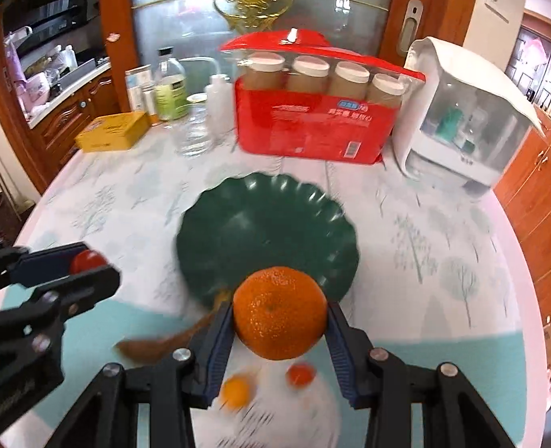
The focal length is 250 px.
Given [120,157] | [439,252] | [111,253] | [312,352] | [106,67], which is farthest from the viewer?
[106,67]

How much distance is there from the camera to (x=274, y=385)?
0.738ft

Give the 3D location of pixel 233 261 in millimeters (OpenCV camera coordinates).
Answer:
(-54, 48, 311)

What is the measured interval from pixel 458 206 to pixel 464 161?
0.367ft

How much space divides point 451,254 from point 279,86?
1.316ft

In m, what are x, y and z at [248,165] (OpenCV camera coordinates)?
(-0.050, -0.109, 0.441)

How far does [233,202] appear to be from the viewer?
1.197 ft

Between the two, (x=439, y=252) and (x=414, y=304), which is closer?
(x=414, y=304)

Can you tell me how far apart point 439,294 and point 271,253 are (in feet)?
0.86

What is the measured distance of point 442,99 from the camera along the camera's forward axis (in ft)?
1.04

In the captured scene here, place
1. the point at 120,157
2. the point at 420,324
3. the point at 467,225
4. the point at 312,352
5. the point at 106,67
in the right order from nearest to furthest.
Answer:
the point at 312,352 → the point at 420,324 → the point at 467,225 → the point at 120,157 → the point at 106,67

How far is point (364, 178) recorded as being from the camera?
44.1 centimetres

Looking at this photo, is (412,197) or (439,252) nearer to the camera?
(439,252)

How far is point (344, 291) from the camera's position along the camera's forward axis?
0.27 meters

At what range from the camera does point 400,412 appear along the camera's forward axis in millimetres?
45

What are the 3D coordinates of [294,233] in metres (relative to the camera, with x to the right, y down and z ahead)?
(0.027, 0.013, 0.342)

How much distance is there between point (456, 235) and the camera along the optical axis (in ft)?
1.22

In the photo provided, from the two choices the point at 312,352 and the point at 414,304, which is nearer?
the point at 312,352

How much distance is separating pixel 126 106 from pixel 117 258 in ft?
1.64

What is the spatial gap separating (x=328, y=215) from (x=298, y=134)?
6.36 inches

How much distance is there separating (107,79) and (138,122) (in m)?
1.35

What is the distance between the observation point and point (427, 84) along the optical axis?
0.31 meters

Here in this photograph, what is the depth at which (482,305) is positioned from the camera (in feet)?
0.94
